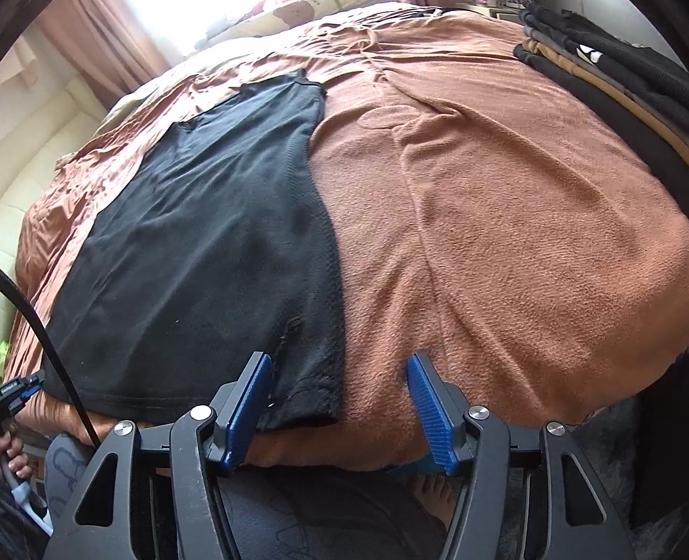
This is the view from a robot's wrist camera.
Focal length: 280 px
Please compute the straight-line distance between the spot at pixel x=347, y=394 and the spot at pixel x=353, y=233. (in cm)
8.7 cm
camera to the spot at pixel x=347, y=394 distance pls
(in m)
0.119 m
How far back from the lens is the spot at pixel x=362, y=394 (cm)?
11.7 cm
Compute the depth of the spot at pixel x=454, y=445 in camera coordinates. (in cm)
6.4 cm
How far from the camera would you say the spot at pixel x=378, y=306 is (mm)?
134 mm
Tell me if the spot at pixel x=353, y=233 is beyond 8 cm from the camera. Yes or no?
yes
